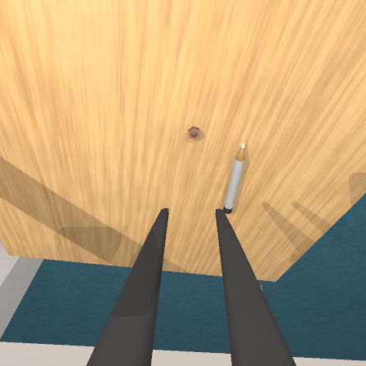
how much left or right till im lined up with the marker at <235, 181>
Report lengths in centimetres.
right: 5.7cm
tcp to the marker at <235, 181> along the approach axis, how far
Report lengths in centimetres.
12.2cm
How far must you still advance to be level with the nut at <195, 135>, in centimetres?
12.7cm
